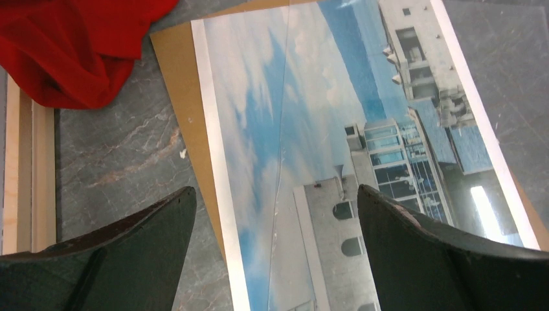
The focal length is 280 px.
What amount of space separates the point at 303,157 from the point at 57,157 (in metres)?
0.255

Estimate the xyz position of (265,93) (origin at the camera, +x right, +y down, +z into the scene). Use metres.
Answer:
(-0.015, -0.068, 0.303)

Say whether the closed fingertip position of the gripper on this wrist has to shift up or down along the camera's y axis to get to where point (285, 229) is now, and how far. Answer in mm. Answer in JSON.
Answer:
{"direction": "down", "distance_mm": 52}

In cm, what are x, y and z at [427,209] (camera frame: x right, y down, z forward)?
(14.8, 5.3, 27.6)

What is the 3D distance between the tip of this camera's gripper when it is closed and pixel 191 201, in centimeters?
4.3

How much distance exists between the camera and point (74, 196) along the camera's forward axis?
278 mm

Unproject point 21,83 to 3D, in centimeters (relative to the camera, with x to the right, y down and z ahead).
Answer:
(-19.9, -5.6, 21.4)

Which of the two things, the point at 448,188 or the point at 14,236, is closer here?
the point at 14,236

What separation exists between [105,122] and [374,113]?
11.33 inches

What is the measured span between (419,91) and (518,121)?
113mm

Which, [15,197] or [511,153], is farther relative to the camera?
[511,153]

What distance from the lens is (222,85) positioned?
305 millimetres

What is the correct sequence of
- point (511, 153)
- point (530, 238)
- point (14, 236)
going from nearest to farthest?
point (14, 236) < point (530, 238) < point (511, 153)

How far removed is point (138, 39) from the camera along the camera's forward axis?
29.5 centimetres

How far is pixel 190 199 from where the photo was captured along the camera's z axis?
14.0 cm

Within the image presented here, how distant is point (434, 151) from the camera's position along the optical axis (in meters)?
0.290

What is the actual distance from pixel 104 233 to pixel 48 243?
24.2 cm

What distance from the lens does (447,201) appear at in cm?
27.8

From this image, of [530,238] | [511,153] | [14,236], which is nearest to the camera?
[14,236]

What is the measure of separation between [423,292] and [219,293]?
220 mm

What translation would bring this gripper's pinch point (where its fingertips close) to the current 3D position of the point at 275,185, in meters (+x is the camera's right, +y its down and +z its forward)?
(-0.001, 0.011, 0.132)

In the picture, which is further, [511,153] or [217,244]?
[511,153]

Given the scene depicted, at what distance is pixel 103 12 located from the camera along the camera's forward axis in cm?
28.3

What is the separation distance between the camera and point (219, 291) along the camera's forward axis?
259mm

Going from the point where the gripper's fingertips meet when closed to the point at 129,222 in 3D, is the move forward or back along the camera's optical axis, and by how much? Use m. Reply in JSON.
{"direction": "back", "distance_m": 0.055}

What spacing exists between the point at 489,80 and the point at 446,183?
0.136m

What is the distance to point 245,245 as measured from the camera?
267 mm
